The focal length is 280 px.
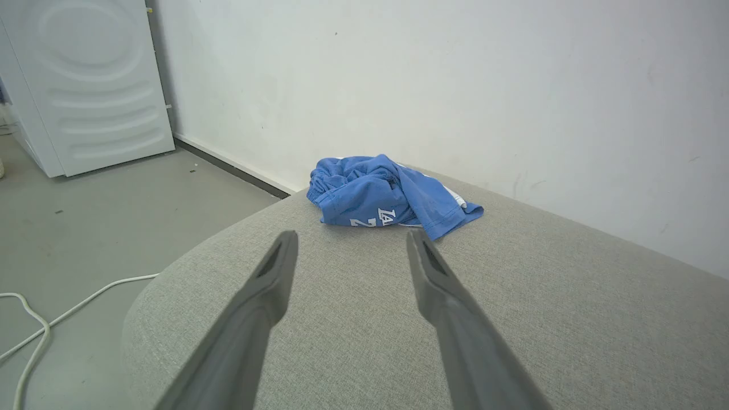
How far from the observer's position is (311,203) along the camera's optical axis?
1.335 ft

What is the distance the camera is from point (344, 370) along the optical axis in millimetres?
210

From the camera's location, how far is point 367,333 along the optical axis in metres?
0.23

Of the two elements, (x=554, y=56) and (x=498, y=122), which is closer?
(x=554, y=56)

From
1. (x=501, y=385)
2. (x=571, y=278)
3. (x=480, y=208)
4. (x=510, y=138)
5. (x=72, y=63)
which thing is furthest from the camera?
(x=72, y=63)

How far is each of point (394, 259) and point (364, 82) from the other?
0.54m

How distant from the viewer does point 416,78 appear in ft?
2.08

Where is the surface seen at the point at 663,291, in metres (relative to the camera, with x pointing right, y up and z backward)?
(0.325, -0.101, -0.288)

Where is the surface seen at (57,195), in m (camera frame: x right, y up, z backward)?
(-1.115, 0.010, -0.987)

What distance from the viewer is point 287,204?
1.355 feet

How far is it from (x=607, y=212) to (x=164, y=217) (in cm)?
123.6

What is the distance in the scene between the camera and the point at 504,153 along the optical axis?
591 millimetres

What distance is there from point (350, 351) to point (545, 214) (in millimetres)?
364

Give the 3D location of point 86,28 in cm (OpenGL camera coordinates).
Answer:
(-93.2, 57.6, -90.2)

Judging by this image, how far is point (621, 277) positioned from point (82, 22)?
151.3 centimetres

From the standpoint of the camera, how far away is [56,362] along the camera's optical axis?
20.89 inches

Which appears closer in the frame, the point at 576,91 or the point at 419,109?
the point at 576,91

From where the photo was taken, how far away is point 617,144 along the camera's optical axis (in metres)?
0.48

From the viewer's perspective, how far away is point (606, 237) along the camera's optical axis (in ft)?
1.27

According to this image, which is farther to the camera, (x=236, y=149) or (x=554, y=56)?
(x=236, y=149)

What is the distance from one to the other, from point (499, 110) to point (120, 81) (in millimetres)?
1315

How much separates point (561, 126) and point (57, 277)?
1.23 meters

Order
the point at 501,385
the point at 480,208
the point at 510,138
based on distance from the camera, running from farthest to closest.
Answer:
the point at 510,138 → the point at 480,208 → the point at 501,385
